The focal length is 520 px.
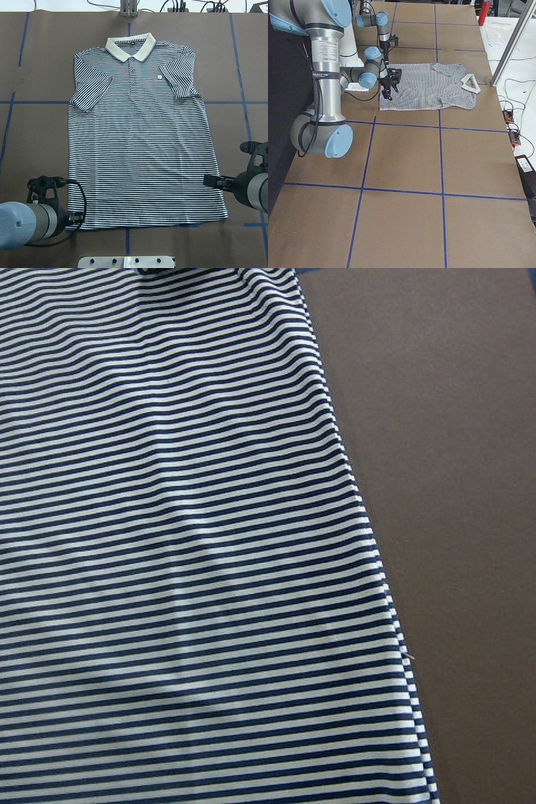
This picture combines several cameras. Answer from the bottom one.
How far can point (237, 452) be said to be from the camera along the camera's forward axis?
305 mm

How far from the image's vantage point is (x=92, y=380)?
13.30 inches

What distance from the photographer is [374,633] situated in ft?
0.847

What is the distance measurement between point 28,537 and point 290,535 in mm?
159

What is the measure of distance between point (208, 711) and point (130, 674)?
0.048 meters

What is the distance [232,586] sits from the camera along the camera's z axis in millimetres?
285

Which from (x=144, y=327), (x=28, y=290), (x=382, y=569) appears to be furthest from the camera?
(x=28, y=290)

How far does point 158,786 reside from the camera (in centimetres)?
26.6

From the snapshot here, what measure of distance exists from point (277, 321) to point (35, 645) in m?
0.236

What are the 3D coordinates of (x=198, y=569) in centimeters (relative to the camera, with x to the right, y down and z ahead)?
(-3.9, 1.8, 29.2)

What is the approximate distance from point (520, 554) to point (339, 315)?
179mm

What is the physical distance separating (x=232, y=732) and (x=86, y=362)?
245 mm

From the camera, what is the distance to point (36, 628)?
0.303 metres

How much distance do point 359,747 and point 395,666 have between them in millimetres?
43

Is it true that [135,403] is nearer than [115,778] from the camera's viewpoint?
No

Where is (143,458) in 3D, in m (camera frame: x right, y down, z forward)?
(-0.075, -0.047, 0.317)

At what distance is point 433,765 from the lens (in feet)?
0.800

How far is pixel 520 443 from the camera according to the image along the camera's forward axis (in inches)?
10.67

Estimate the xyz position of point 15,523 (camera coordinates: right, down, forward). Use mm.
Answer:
(-152, -7, 323)

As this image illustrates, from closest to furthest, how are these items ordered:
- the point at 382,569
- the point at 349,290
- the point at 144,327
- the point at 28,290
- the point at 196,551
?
the point at 382,569, the point at 196,551, the point at 349,290, the point at 144,327, the point at 28,290

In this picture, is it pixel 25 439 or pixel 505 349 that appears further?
pixel 25 439

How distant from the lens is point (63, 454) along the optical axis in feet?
1.077

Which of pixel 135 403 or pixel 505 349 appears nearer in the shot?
pixel 505 349
